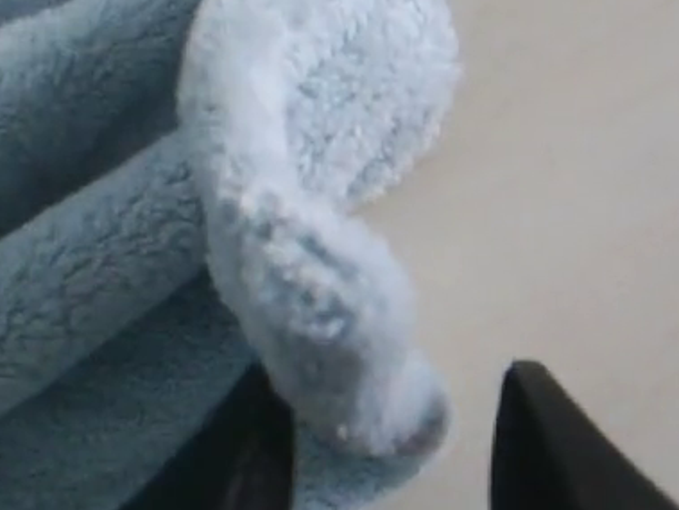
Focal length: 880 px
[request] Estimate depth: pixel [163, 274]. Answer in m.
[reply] 0.141 m
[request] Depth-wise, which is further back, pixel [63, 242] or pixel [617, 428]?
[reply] pixel [617, 428]
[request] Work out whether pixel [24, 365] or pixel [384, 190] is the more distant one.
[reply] pixel [384, 190]
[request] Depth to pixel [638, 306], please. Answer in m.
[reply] 0.162 m
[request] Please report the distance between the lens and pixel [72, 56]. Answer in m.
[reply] 0.148 m
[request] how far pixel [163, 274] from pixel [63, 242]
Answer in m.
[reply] 0.016 m
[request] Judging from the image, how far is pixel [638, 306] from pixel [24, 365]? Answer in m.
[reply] 0.106 m
